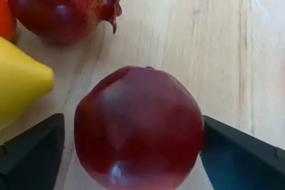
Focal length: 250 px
**need width of the dark red pomegranate near (139, 139)
(A) 4.6 cm
(B) 2.4 cm
(C) 8.9 cm
(D) 17.3 cm**
A

